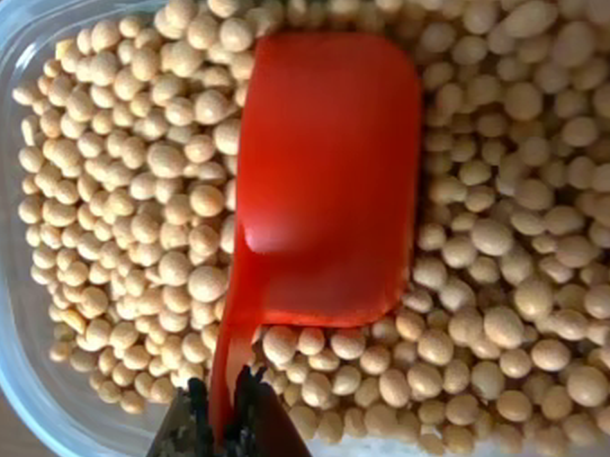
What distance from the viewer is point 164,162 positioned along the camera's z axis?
0.127 meters

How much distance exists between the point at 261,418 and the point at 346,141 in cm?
4.8

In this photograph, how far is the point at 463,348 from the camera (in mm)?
119

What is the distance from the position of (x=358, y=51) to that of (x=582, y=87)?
3.6 cm

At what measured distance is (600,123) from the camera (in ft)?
0.339

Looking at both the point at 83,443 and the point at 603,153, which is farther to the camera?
the point at 83,443

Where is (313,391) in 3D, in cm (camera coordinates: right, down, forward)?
(0.1, 3.5, 12.7)

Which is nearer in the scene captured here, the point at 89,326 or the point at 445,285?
the point at 445,285

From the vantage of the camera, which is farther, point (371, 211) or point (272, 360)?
point (272, 360)

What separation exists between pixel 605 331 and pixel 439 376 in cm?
3.0

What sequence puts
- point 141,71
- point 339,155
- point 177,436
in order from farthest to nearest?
point 141,71, point 339,155, point 177,436

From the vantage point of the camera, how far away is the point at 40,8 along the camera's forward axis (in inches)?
4.55

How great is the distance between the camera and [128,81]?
128mm

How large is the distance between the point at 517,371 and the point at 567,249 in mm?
24

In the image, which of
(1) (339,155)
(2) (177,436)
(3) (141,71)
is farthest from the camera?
(3) (141,71)

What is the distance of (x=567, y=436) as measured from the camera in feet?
0.360

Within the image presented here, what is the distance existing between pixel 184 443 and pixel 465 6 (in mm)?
85

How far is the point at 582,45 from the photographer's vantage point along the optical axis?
0.326 feet

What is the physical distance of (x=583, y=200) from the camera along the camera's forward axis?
0.105 metres

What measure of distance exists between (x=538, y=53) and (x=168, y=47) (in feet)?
0.236

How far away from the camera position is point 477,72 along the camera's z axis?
0.108 metres

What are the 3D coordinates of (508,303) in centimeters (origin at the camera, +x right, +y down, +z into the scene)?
(3.6, 1.4, 11.4)

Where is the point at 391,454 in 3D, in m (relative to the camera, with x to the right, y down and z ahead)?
(0.017, 0.045, 0.121)
